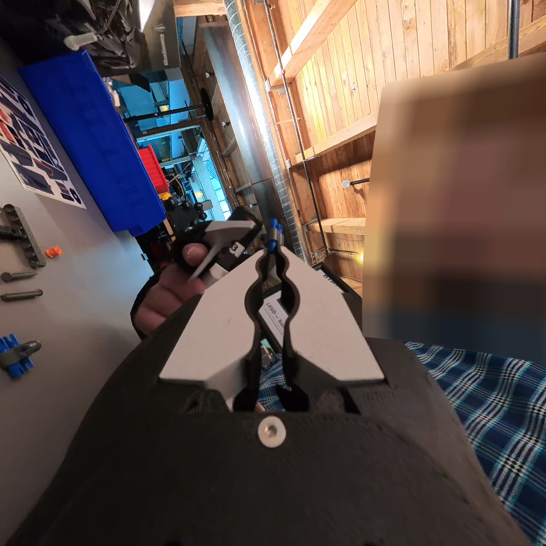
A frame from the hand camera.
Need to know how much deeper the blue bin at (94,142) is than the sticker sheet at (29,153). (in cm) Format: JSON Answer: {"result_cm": 13.0}
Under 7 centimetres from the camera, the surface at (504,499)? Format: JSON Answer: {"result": false}
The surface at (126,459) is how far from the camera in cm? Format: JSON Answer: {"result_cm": 4.5}
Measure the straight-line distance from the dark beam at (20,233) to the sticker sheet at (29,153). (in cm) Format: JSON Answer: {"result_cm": 16.2}
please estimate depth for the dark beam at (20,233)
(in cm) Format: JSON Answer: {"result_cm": 18.1}
